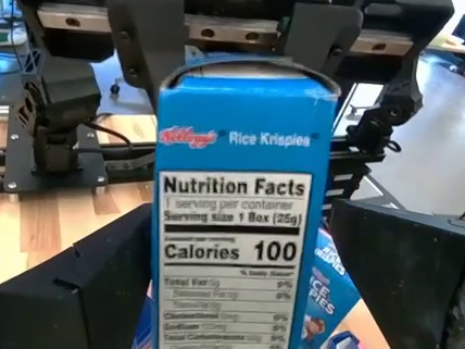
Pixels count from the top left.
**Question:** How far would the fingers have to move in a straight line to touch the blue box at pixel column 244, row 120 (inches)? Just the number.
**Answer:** 1.8

